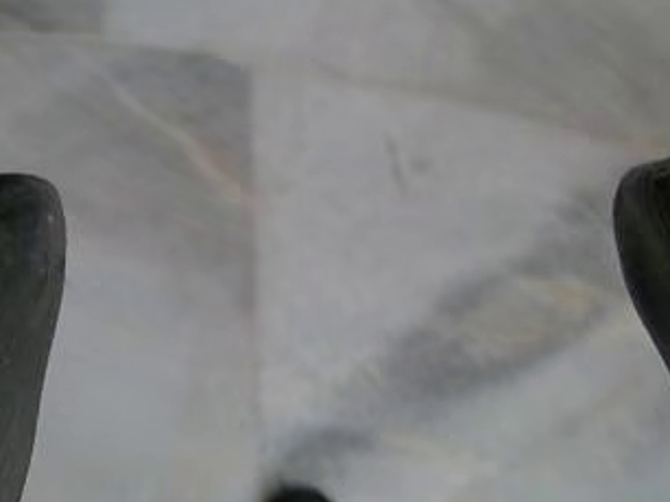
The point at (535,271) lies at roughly 69.9 cm from the camera.
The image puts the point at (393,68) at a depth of 71.5 cm.
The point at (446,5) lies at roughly 72.1 cm from the camera.
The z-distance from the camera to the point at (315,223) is 70.4 cm.
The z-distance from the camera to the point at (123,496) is 68.8 cm.
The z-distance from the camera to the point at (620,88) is 71.9 cm.
